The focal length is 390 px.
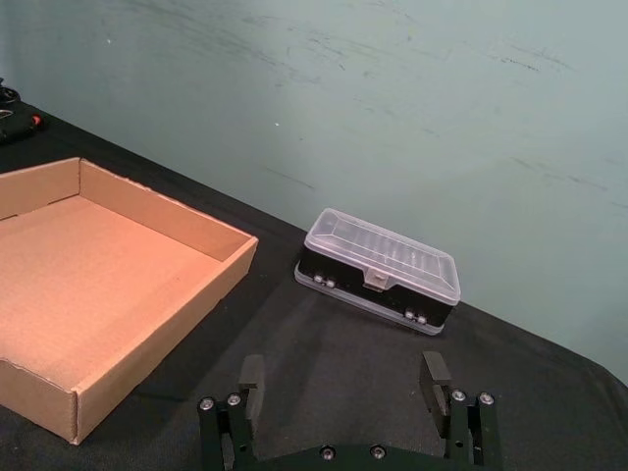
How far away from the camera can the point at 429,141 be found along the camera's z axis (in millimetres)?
651

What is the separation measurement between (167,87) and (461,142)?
581 millimetres

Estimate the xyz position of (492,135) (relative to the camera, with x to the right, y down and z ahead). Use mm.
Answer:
(286, -161, 615)

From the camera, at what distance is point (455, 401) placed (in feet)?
0.43

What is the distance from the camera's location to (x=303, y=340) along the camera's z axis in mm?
319

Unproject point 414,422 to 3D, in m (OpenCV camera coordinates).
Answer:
(0.075, 0.137, 0.282)

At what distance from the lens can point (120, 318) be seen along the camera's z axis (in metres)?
0.27

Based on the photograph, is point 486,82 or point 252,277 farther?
point 486,82

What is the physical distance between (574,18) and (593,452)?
1.773 feet

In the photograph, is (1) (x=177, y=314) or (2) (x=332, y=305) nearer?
(1) (x=177, y=314)

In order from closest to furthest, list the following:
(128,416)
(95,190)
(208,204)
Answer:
(128,416) → (95,190) → (208,204)

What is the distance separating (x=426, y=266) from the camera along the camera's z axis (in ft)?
1.30

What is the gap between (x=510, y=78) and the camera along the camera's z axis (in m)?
0.58

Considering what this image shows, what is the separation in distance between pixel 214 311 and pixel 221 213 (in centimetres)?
17.0

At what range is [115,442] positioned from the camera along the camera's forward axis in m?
0.20

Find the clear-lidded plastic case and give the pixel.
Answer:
[378, 270]

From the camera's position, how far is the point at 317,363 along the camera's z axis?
302 mm

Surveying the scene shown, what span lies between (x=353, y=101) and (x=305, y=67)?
0.344 feet
